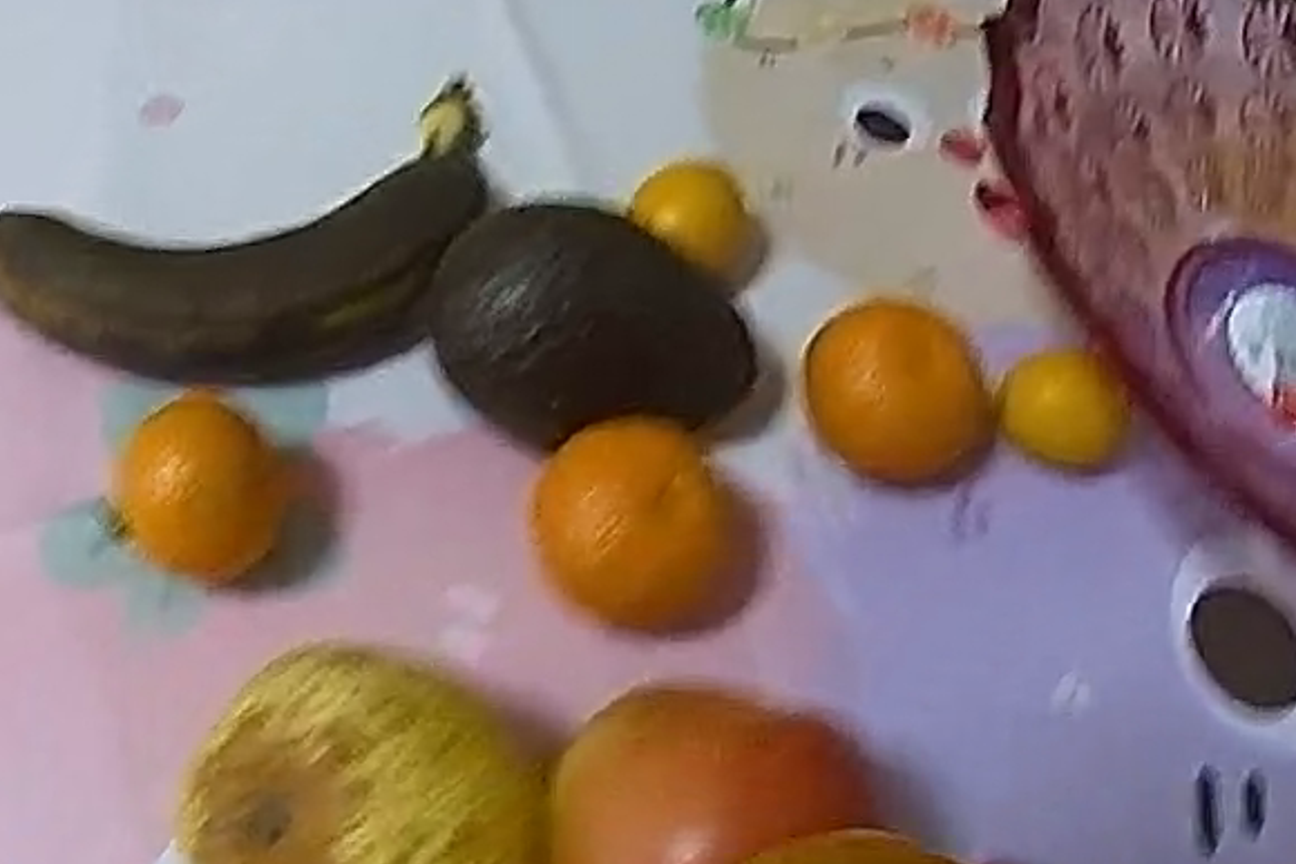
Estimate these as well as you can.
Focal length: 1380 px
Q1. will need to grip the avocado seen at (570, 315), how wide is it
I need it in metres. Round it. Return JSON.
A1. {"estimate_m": 0.07}

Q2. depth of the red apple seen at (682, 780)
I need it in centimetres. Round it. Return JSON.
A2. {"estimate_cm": 24}

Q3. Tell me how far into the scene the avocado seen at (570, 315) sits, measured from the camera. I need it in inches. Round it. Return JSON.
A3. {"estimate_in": 11}

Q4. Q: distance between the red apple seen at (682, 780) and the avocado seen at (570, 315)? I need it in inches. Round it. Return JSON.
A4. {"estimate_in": 4}

